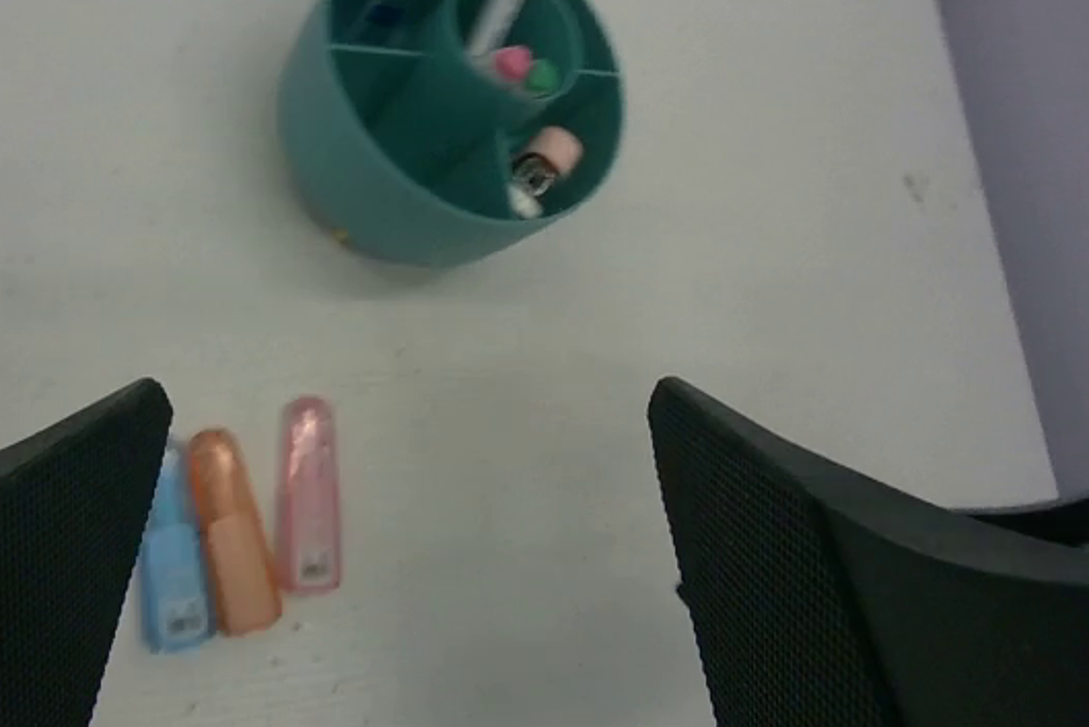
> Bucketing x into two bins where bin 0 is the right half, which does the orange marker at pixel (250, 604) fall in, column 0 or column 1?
column 1
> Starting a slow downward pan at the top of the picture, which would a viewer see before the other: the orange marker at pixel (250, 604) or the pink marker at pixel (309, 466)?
the pink marker
